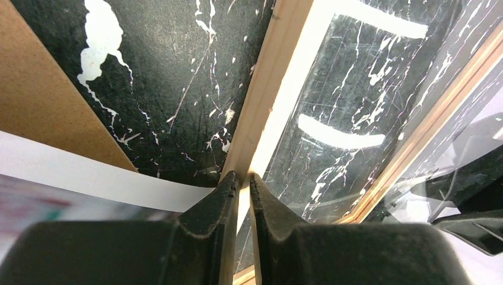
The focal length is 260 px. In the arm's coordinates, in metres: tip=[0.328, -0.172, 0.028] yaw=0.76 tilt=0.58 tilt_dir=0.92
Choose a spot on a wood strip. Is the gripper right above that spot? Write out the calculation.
Wood strip: pixel (47, 115)
Going straight down, the gripper lands at: (234, 164)
Offset right in the image ≈ -0.067 m
Offset up in the image ≈ 0.067 m
Image right, in the arm's axes = (cos(yaw), sin(yaw)) = (cos(0.76), sin(0.76)) = (0.725, 0.689)
Image up, in the arm's axes = (-sin(yaw), cos(yaw)) = (-0.689, 0.725)
Move = offset right × image right + offset up × image up = -0.067 × (0.725, 0.689) + 0.067 × (-0.689, 0.725) = (-0.095, 0.002) m
Target = tip + move = (0.328, -0.172) + (-0.095, 0.002) = (0.233, -0.170) m
Distance to move = √((-0.095)² + 0.002²) = 0.095 m
Lined up (within 0.02 m)? 0.095 ≥ 0.02, so no
